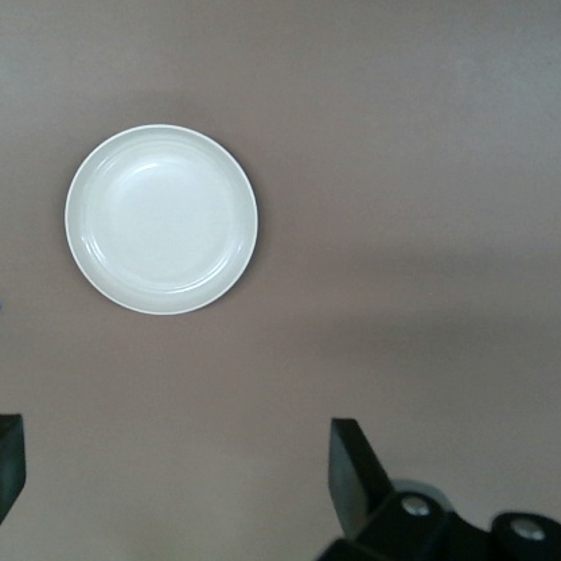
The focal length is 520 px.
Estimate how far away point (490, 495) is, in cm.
61.3
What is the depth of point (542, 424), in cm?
59.5
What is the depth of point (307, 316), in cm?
57.7
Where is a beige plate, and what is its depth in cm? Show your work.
Pixel: (163, 219)
Opposite edges: (65, 219), (258, 219)
Apparent size = 258 - 65 = 193 px
True size ≈ 19.9 cm
Depth = focal length · true size / apparent size = 520 · 19.9 / 193 = 53.6 cm
